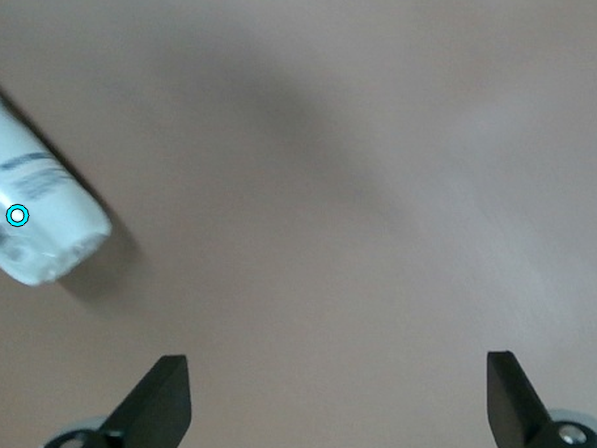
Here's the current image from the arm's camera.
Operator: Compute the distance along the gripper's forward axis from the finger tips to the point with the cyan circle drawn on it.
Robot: 18.1 cm
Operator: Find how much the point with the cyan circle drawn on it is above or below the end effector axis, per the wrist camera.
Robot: 1.3 cm up
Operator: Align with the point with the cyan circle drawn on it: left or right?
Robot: left
